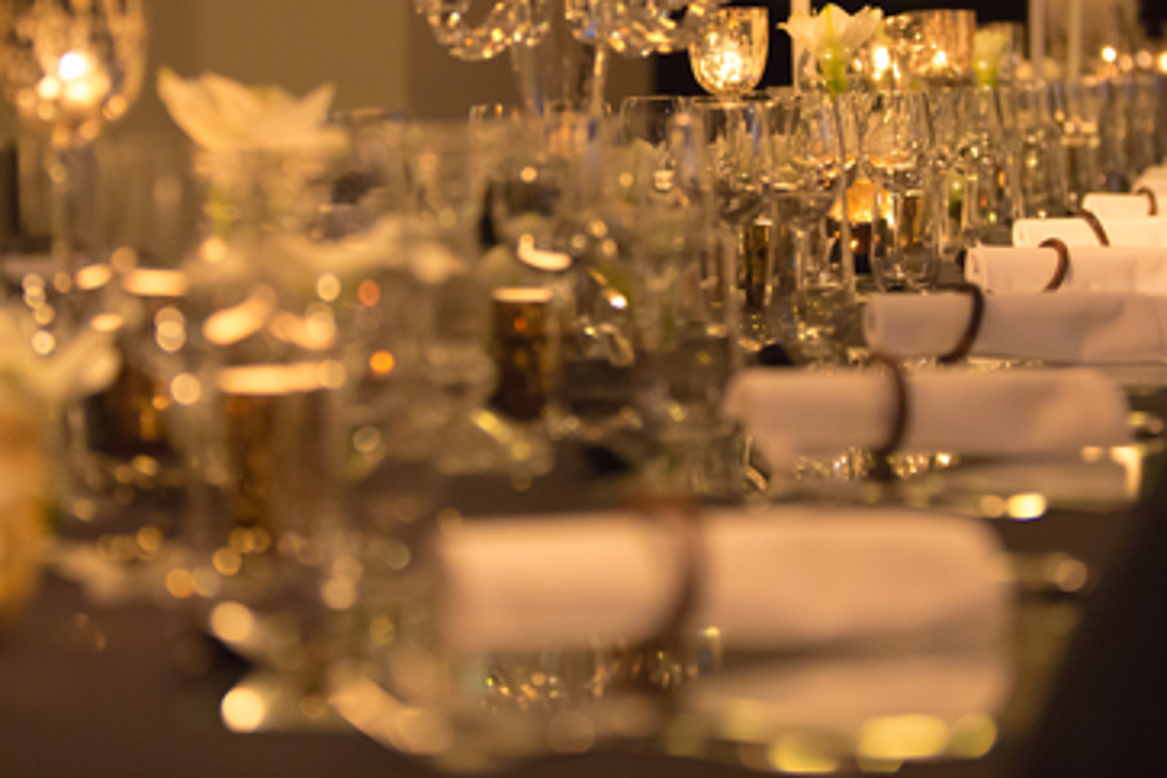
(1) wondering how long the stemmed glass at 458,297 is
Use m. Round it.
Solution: 0.2 m
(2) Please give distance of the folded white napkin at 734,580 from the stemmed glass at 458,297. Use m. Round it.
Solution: 0.3 m
